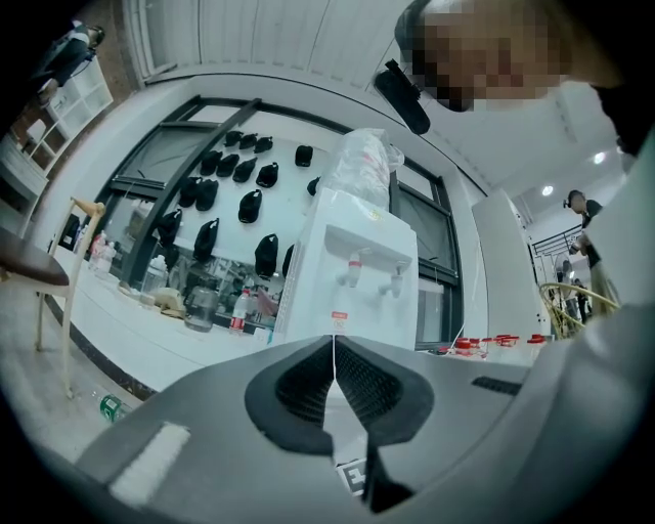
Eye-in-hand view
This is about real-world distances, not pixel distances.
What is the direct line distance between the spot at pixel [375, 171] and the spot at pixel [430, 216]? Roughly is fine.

Around 1.37 metres.

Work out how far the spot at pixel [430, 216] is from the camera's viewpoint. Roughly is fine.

Around 1.45 metres.

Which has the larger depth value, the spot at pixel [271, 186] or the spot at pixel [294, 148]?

The spot at pixel [294, 148].

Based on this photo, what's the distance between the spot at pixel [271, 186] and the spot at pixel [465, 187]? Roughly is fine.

Around 2.19 metres.

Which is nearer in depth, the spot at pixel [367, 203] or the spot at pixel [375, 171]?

The spot at pixel [367, 203].

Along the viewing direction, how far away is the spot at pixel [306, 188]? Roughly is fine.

Around 1.12 metres.

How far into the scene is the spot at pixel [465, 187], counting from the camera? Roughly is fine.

Around 1.46 metres.

